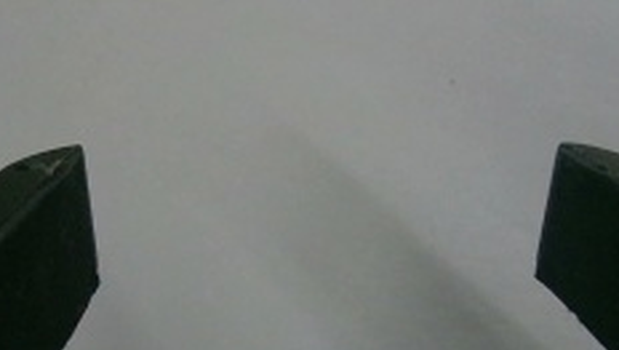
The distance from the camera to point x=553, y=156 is 15.3 cm.
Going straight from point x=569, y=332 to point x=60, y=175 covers 11.1 cm.
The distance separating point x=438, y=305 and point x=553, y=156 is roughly 5.0 cm.
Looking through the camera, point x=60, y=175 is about 8.7 cm away.
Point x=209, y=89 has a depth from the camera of 18.8 cm.
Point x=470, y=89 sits 16.8 cm from the camera.
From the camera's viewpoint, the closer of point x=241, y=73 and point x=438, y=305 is point x=438, y=305.
